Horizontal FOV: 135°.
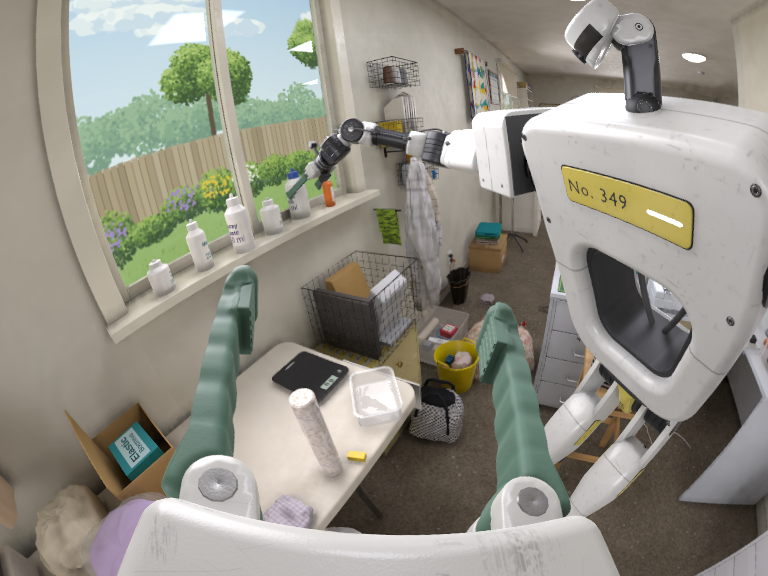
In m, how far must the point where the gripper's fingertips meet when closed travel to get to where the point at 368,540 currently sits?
0.134

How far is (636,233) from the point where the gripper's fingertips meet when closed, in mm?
351

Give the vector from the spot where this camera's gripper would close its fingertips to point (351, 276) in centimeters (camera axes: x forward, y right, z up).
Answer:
(127.0, -13.9, 6.3)

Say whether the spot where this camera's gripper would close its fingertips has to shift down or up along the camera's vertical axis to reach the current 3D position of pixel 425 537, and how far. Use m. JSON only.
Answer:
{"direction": "down", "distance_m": 0.035}

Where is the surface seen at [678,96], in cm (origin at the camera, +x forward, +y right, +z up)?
(402.4, 631.8, 410.8)

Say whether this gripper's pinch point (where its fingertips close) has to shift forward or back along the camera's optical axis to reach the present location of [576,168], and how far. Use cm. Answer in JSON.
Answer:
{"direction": "forward", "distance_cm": 18.1}

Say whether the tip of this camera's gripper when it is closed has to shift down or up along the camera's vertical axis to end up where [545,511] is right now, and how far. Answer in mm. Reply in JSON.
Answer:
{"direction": "down", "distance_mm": 44}

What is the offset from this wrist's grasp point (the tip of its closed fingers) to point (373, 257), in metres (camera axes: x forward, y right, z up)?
(1.554, -0.050, 0.175)

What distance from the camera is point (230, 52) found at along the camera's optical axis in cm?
141.4

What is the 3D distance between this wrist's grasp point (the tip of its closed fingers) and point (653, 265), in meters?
0.363

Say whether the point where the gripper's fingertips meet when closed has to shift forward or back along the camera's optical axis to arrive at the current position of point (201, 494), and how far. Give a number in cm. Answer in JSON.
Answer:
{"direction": "back", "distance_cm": 12.4}

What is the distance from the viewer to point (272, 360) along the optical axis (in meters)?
1.109

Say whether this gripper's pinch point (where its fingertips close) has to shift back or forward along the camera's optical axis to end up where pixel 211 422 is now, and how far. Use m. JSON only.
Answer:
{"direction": "back", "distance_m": 0.101}

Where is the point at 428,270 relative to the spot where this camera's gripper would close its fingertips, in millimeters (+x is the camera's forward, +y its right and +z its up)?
(1623, 254, 110)

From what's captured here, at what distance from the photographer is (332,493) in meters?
0.642

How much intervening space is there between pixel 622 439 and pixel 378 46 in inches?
76.99

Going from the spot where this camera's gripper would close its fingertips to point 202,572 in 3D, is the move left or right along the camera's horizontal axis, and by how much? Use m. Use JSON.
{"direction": "left", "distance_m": 0.022}

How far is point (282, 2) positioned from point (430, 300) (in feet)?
7.579

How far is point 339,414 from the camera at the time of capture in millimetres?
863

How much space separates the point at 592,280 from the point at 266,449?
869 mm
